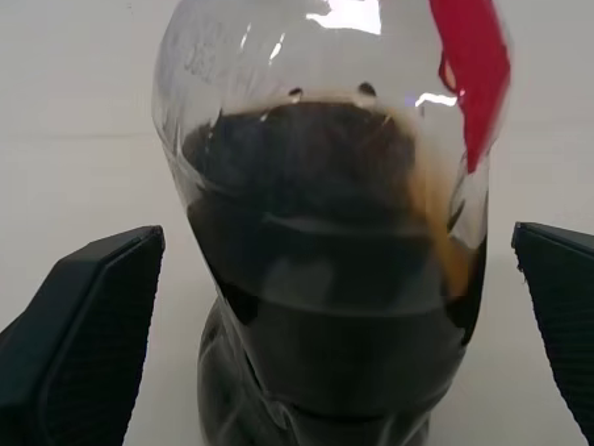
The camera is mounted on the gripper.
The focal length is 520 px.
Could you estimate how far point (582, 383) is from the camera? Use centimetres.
7.9 centimetres

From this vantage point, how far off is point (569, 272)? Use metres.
0.083 metres

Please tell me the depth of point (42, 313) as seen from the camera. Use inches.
2.6 inches

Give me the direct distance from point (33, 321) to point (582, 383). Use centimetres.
7.9 centimetres

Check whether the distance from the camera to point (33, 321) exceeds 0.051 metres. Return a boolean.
True

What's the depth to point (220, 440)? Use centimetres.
12.7 centimetres

